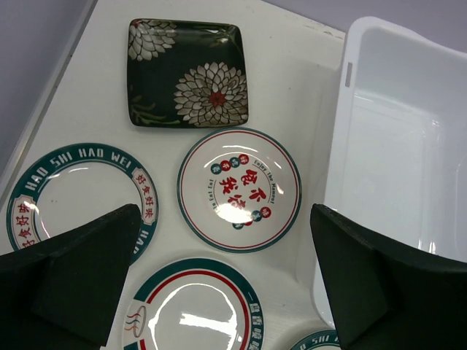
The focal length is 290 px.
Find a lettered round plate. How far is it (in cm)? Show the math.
Location: (82, 181)
Endpoints: (12, 192), (157, 206)
Size in the image = sqrt((157 - 12)^2 + (206 - 192)^2) = 146 px
Actual size ≈ 19.6 cm
Depth = focal length * actual size / size in the image = 290 * 19.6 / 146 = 38.9 cm
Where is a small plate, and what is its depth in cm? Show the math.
Location: (197, 304)
Endpoints: (130, 304), (259, 304)
Size in the image = 259 - 130 = 129 px
Actual size ≈ 18.1 cm
Depth = focal length * actual size / size in the image = 290 * 18.1 / 129 = 40.7 cm
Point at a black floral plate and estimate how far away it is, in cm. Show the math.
Location: (187, 76)
Endpoints: (127, 73), (245, 73)
Size in the image = 245 - 127 = 118 px
Actual size ≈ 19.5 cm
Depth = focal length * actual size / size in the image = 290 * 19.5 / 118 = 47.9 cm
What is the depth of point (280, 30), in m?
0.538
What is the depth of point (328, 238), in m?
0.123
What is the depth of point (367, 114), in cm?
53.4
